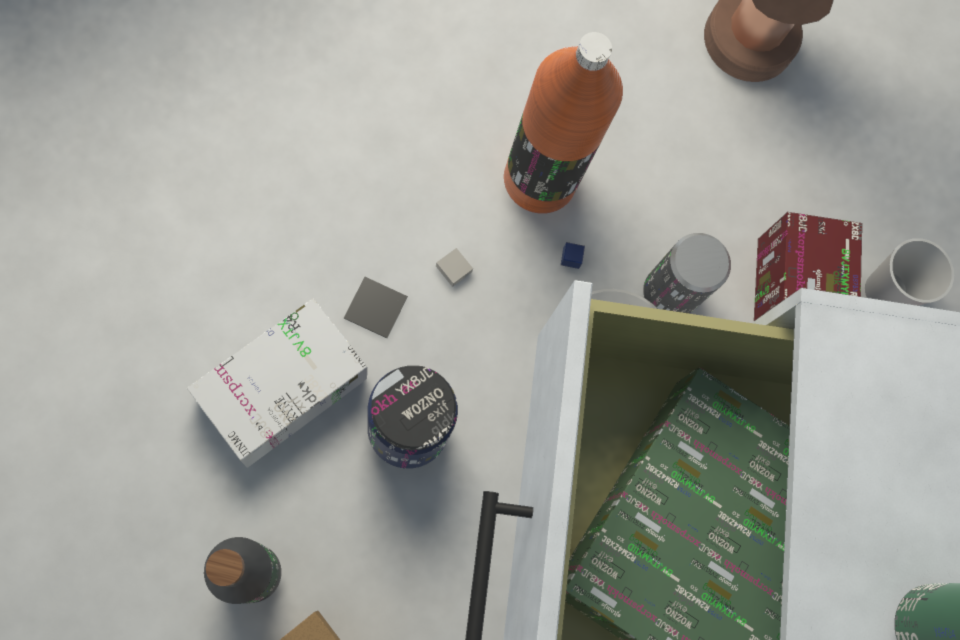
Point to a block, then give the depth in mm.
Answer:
[454, 267], 1196 mm

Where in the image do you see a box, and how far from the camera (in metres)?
[807,259], 1.158 metres

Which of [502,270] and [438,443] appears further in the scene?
[502,270]

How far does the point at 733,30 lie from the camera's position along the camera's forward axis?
4.217 feet

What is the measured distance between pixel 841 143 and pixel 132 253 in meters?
0.85

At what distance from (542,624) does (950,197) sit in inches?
36.25

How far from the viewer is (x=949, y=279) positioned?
118.3 cm

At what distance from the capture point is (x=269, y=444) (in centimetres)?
110.2

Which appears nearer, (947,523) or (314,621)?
(947,523)

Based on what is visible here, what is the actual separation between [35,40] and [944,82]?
3.645 feet

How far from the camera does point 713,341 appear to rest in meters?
0.76

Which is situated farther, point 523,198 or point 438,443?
point 523,198

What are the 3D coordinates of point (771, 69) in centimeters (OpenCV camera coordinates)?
(35.4, -30.4, 128.4)

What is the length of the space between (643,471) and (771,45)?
2.345ft

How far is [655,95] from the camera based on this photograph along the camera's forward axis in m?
1.29

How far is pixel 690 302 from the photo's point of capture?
114.8 centimetres

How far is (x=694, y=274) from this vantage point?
110.9cm

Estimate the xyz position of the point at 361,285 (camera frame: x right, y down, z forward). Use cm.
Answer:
(-13.3, -3.9, 119.1)

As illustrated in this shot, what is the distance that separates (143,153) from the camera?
1.21 m
